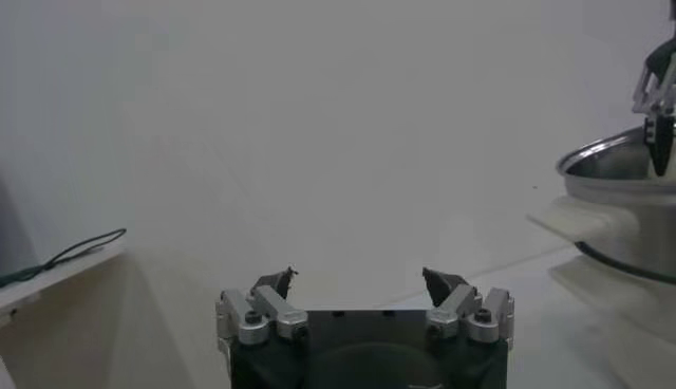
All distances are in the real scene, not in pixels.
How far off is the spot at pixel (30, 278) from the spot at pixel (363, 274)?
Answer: Approx. 540 millimeters
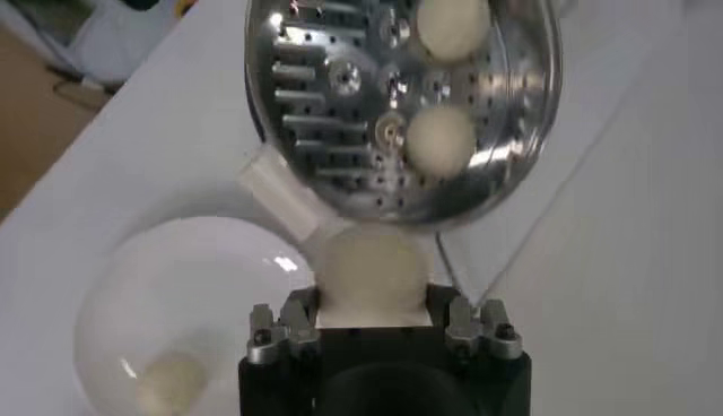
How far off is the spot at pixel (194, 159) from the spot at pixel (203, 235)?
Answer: Approx. 100 millimeters
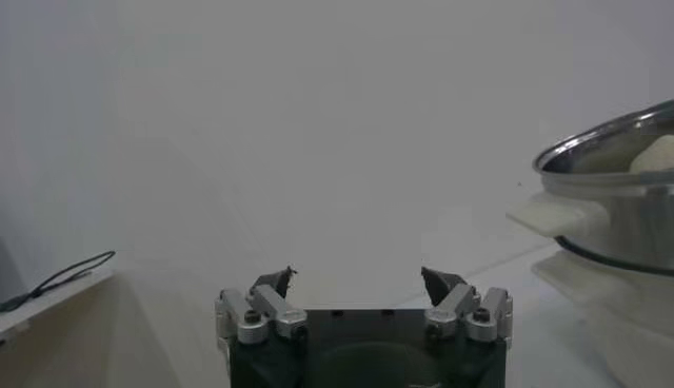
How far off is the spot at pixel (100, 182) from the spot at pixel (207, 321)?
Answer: Approx. 321 millimeters
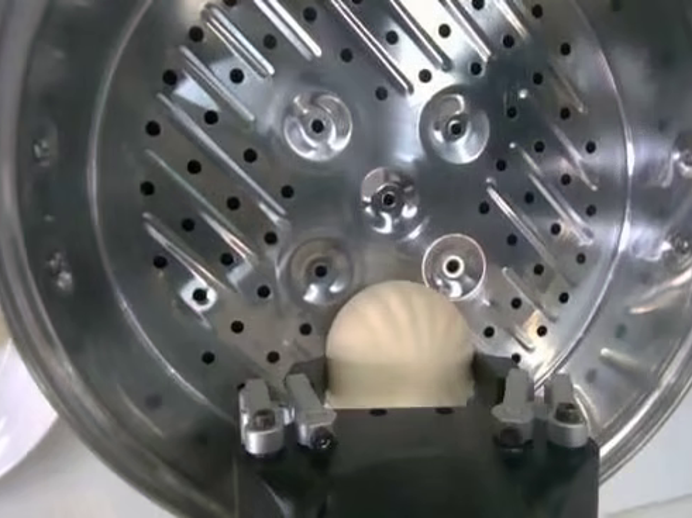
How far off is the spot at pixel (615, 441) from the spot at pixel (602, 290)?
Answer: Approx. 94 millimeters
